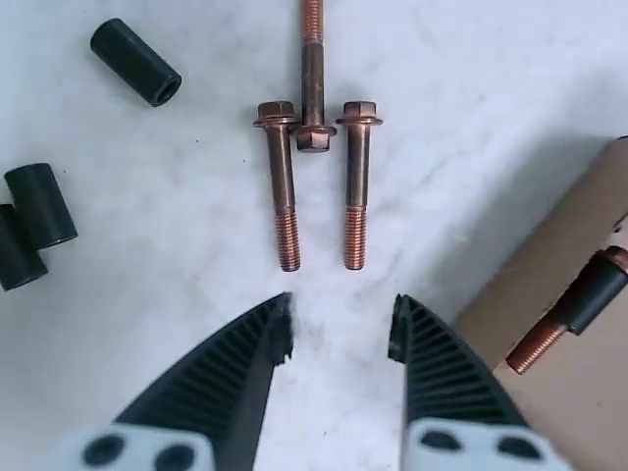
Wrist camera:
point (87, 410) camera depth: 209 mm
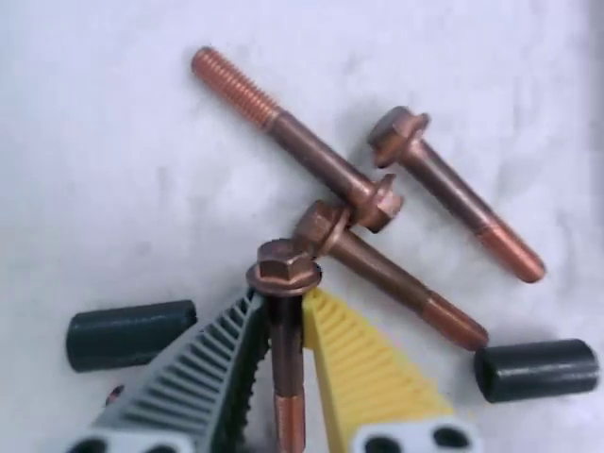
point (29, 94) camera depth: 137 mm
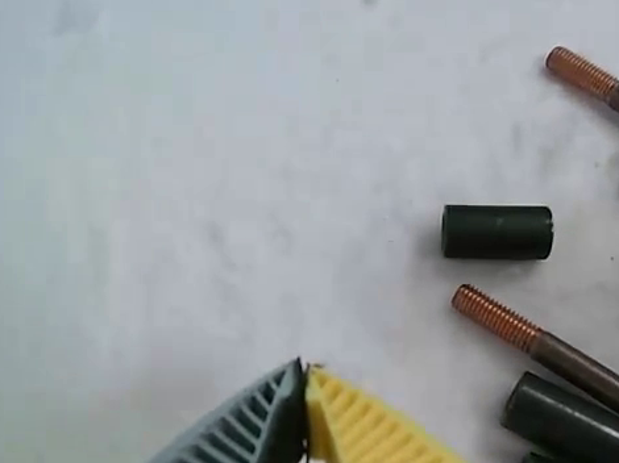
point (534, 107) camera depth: 228 mm
